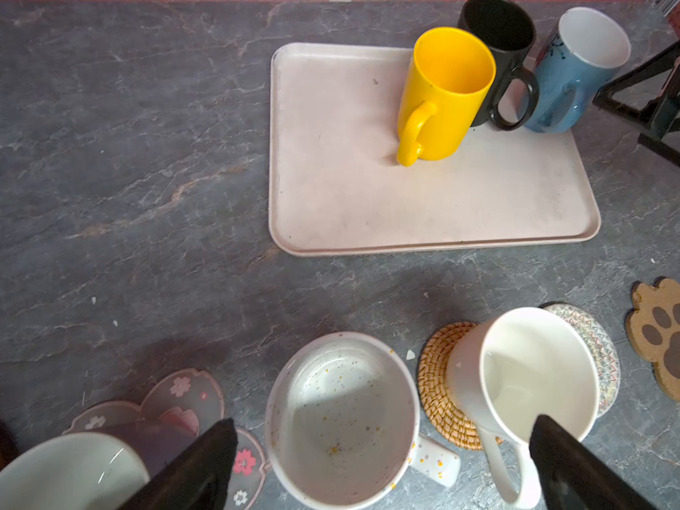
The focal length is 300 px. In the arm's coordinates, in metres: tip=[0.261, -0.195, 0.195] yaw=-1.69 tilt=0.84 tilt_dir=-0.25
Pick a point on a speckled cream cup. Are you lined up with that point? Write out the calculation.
Speckled cream cup: at (343, 419)
Going straight down, the gripper lands at: (351, 404)
Offset right in the image ≈ -0.006 m
Offset up in the image ≈ -0.011 m
Image right, in the arm's axes = (cos(yaw), sin(yaw)) = (cos(-1.69), sin(-1.69)) = (-0.119, -0.993)
Image up, in the arm's axes = (-sin(yaw), cos(yaw)) = (0.993, -0.119)
Move = offset right · image right + offset up · image up = -0.006 · (-0.119, -0.993) + (-0.011) · (0.993, -0.119) = (-0.010, 0.007) m
Target = tip + move = (0.261, -0.195) + (-0.010, 0.007) = (0.251, -0.188) m
Distance to move = √((-0.010)² + 0.007²) = 0.012 m
Lined up (within 0.02 m)? 0.012 < 0.02, so yes
